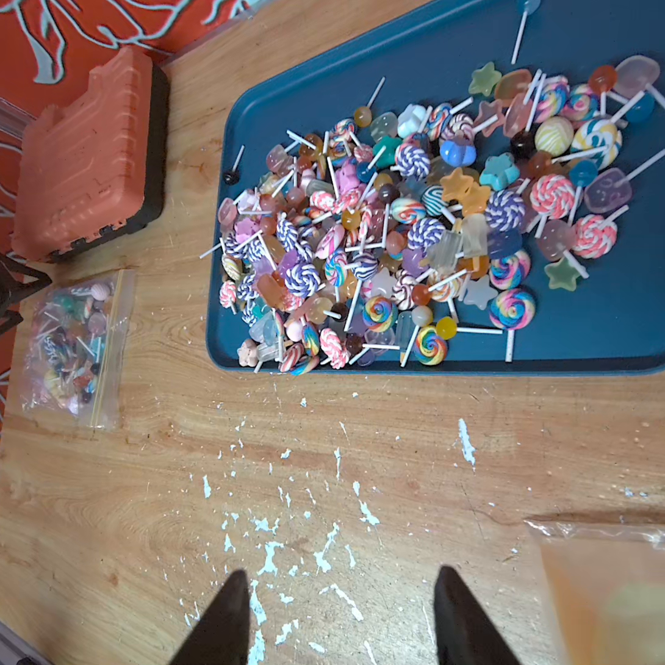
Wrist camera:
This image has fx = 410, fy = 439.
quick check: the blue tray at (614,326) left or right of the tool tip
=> Right
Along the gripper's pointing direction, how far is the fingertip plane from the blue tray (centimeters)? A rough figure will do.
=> 16 cm
